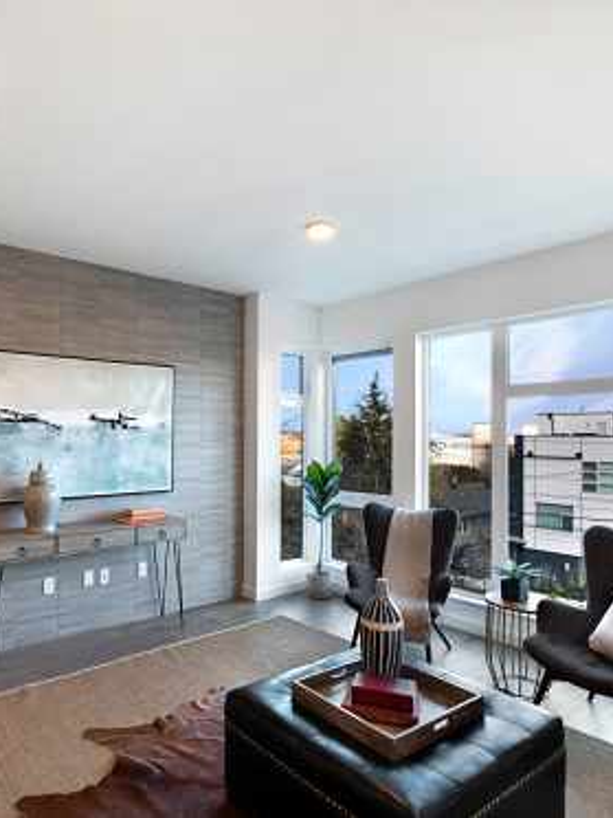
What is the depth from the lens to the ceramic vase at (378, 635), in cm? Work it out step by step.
Edge pixels: (380, 578), (380, 679)
True size across the view ≈ 38.7 cm
Size in the image = 679 - 578 = 101 px
Focal length ≈ 550 px
Distance from the camera = focal length × true size / size in the image = 550 × 38.7 / 101 = 210.7 cm
